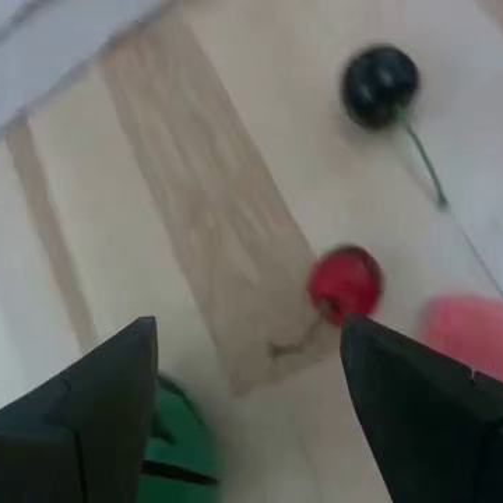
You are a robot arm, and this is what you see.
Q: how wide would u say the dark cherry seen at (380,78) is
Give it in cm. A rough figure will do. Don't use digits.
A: Two centimetres
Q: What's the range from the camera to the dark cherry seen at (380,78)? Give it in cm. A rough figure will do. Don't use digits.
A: Fourteen centimetres
